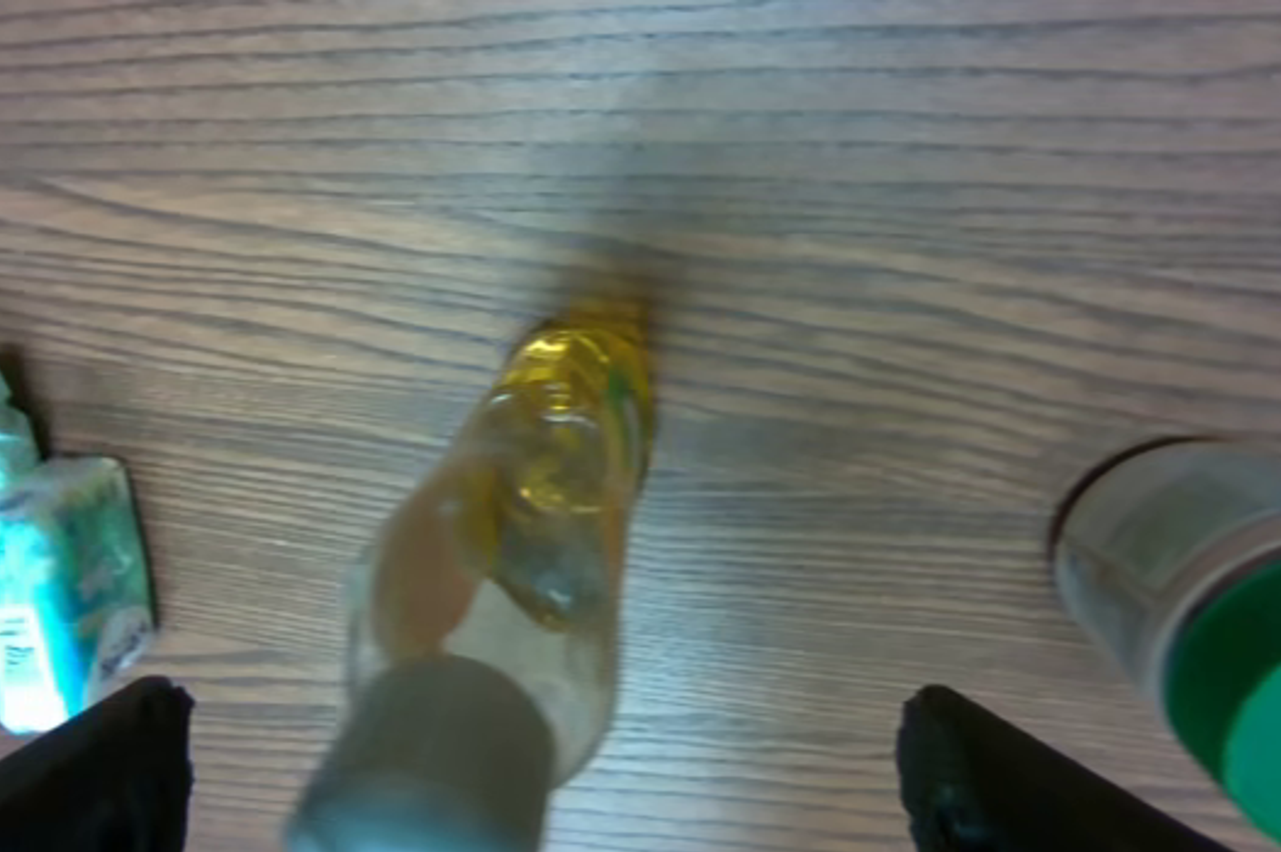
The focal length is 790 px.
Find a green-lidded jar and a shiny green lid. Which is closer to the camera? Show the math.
Green-lidded jar: at (1199, 544), depth ≈ 18.0 cm
Shiny green lid: at (1260, 656), depth ≈ 15.5 cm
Depths: 15.5 < 18.0
Closer: shiny green lid
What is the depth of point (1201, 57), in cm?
18.7
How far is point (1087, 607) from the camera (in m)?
0.213
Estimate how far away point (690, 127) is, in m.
0.209
